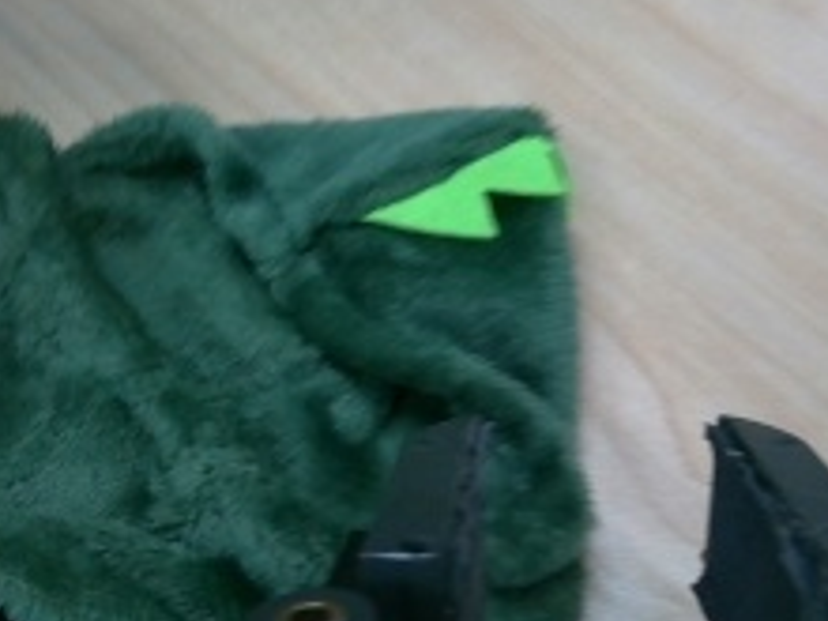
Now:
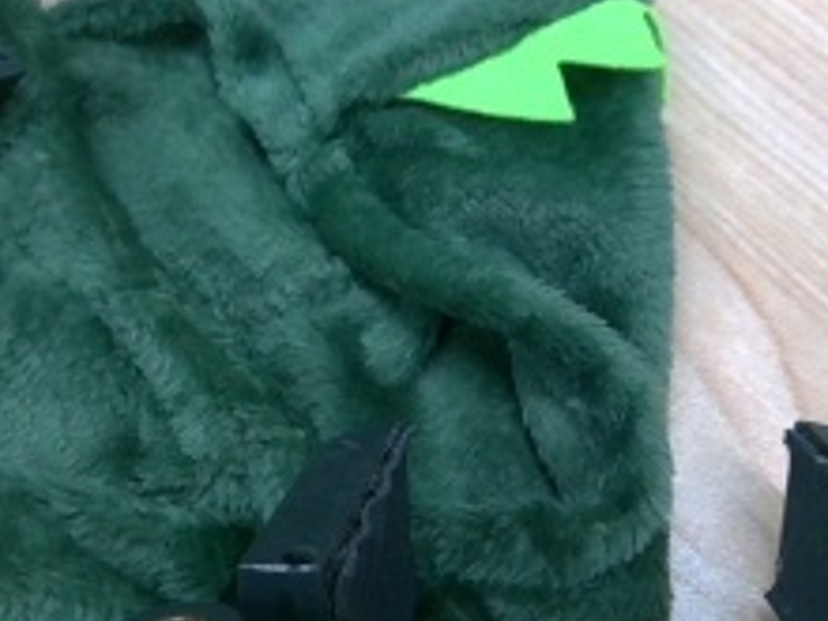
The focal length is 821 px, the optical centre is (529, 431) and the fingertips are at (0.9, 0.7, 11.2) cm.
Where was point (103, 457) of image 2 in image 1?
[123, 505]
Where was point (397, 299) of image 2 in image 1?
[359, 376]
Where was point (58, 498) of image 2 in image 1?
[91, 538]
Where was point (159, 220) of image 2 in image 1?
[166, 318]
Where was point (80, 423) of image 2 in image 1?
[107, 479]
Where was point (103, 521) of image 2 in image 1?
[124, 556]
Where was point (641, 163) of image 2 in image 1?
[551, 266]
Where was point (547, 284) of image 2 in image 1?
[480, 358]
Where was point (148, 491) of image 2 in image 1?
[157, 529]
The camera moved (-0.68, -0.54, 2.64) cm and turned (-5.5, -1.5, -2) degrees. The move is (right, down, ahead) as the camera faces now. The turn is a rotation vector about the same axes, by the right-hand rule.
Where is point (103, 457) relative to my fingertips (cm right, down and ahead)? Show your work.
In image 1: (123, 505)
Lens distortion: small
Without the rotation = (123, 505) rotated by (5.5, 1.5, 2) degrees = (150, 412)
Disparity in x = 150 - 103 = 47 px
Pixels from centre = 150 - 529 = -379 px
Depth = (focal length × move right - pixels from centre × move ahead) / disparity = (821 × (-0.68) - (-379) × 2.64) / 47 = (-558.28 - (-1000.56)) / 47 = 442.28 / 47 = 9.4 cm
Right of the camera = (x - centre x) × depth / focal length = (103 - 529) × 9.4 / 821 = -4.9 cm
Down from the camera = (y - centre y) × depth / focal length = (457 - 431) × 9.4 / 821 = 0.3 cm
From the fingertips = (right, down, depth) - fingertips = (-4.9, 0.3, 9.4) - (0.9, 0.7, 11.2) = (-5.8, -0.4, -1.8) cm
Would closing now pinch that exact spot? no
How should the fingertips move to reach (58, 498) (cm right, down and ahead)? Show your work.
In image 1: (91, 538)
Lens distortion: small
Without the rotation = (91, 538) rotated by (5.5, 1.5, 2) degrees = (119, 443)
Disparity in x = 119 - 58 = 61 px
Pixels from centre = 119 - 529 = -410 px
Depth = (focal length × move right - pixels from centre × move ahead) / disparity = (821 × (-0.68) - (-410) × 2.64) / 61 = (-558.28 - (-1082.4)) / 61 = 524.12 / 61 = 8.6 cm
Right of the camera = (x - centre x) × depth / focal length = (58 - 529) × 8.6 / 821 = -4.9 cm
Down from the camera = (y - centre y) × depth / focal length = (498 - 431) × 8.6 / 821 = 0.7 cm
From the fingertips = (right, down, depth) - fingertips = (-4.9, 0.7, 8.6) - (0.9, 0.7, 11.2) = (-5.8, 0.0, -2.6) cm
Would closing now pinch that exact spot? no
